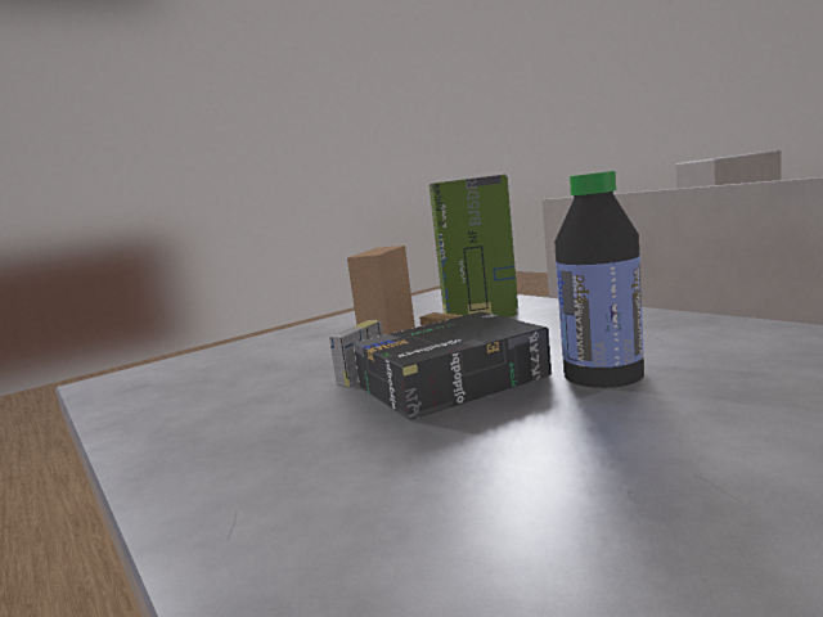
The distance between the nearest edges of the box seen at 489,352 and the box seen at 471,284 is 4.7 inches.
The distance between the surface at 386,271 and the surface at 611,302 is 8.8 inches.
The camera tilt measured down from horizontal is 12°.
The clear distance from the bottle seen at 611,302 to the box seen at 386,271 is 6.8 inches.
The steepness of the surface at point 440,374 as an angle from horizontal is 90°.
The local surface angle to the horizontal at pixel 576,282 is 90°.
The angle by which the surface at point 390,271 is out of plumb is 0°.
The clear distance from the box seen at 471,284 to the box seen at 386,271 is 1.6 inches.
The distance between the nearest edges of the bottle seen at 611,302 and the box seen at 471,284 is 7.3 inches.
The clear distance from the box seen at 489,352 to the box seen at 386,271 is 2.7 inches.
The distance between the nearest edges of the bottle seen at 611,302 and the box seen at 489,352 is 0.3 inches.
